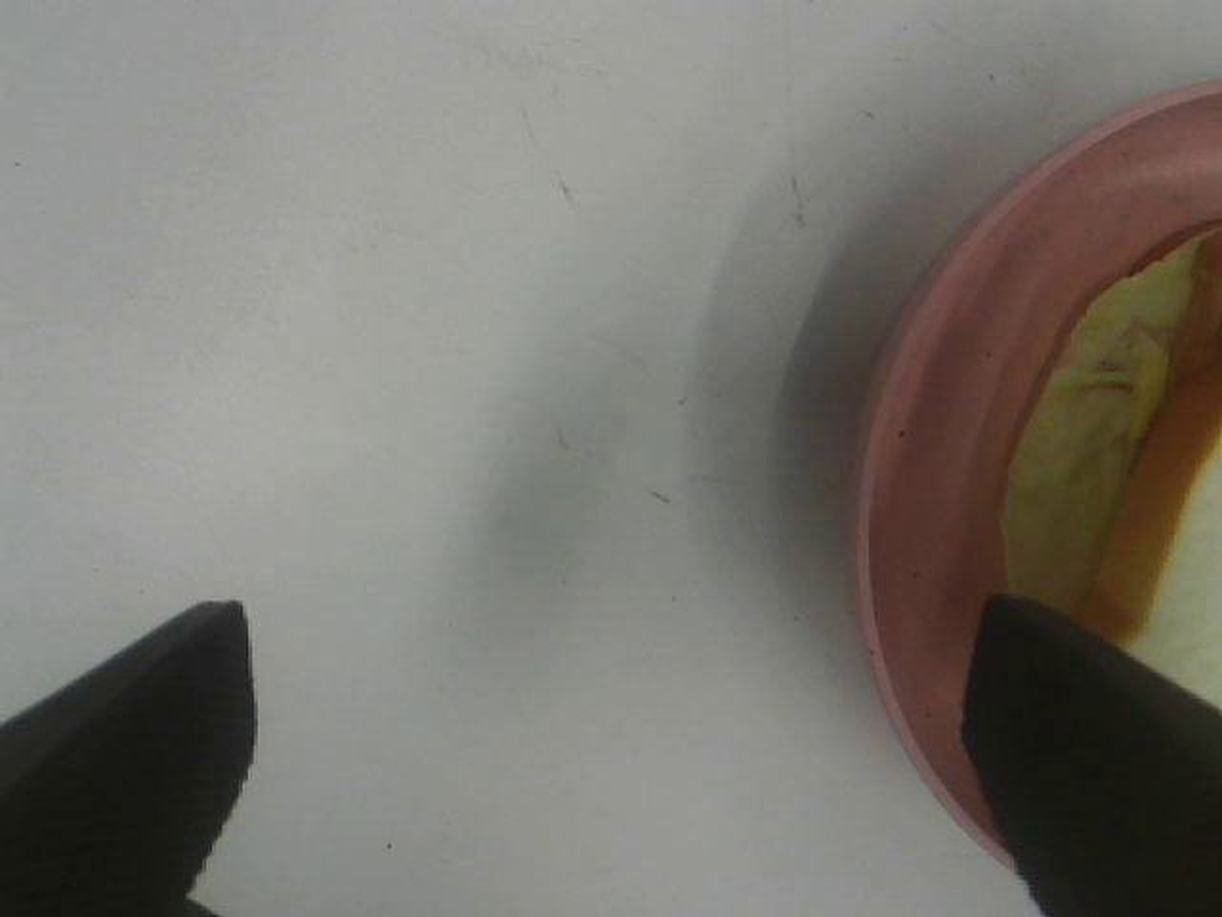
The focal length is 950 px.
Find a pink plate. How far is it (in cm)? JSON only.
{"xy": [978, 339], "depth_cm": 24.7}
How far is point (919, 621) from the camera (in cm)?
25.4
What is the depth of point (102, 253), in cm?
22.9
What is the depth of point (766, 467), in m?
0.248
